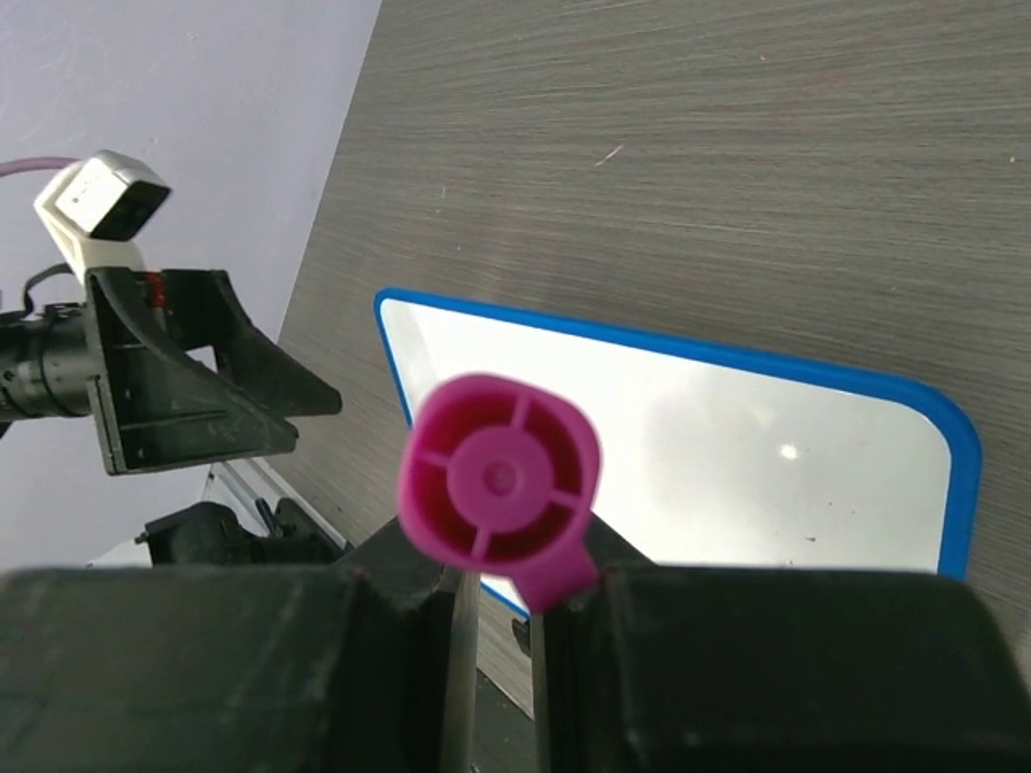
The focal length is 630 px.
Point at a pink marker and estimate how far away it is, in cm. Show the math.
Pixel: (503, 458)
Edge pixels: (398, 491), (593, 496)
Apparent span = √((593 − 398)² + (496 − 491)²) = 195 px
Real span ≈ 1.9 cm
Depth = focal length × real span ÷ apparent span = 630 × 1.9 ÷ 195 = 6.1 cm
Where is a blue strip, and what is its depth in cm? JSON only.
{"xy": [931, 406], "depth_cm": 16.2}
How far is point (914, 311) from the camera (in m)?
0.29
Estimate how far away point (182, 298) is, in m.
0.38
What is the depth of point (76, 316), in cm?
33.9
